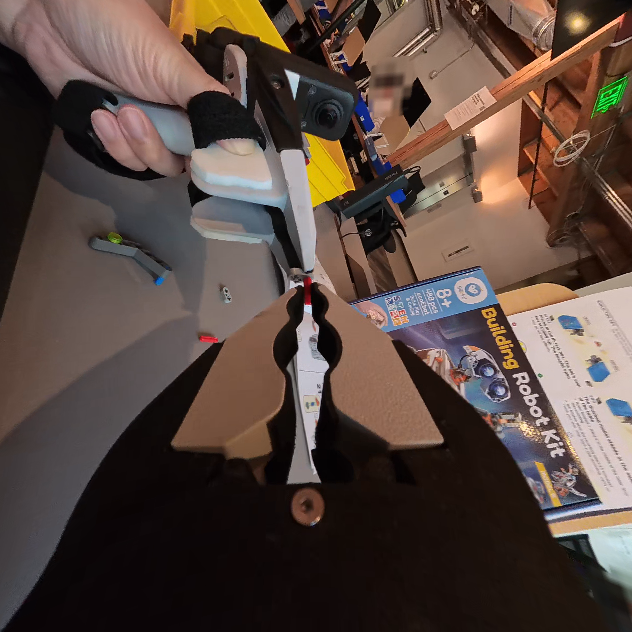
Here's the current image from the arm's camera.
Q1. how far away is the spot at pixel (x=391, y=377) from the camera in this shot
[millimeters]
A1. About 82 mm

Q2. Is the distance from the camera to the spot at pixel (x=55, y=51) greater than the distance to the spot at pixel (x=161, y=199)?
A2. No

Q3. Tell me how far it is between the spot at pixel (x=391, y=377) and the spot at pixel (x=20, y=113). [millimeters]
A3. About 239 mm

